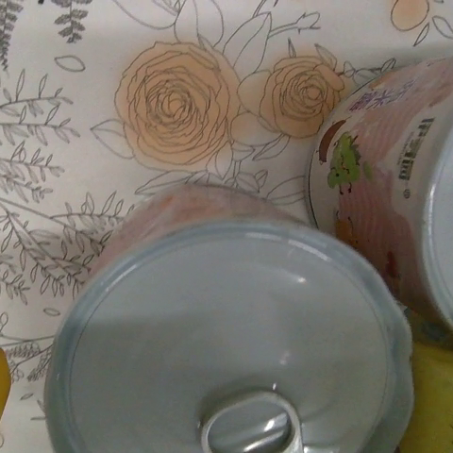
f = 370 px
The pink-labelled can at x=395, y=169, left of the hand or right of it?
Confirmed: right.
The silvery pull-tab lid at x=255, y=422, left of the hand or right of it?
Confirmed: right.
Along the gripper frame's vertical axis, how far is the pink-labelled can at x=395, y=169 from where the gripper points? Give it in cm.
Shift 4.9 cm up.
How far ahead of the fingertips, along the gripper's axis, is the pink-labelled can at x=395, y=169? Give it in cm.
The pink-labelled can at x=395, y=169 is 0.5 cm ahead.
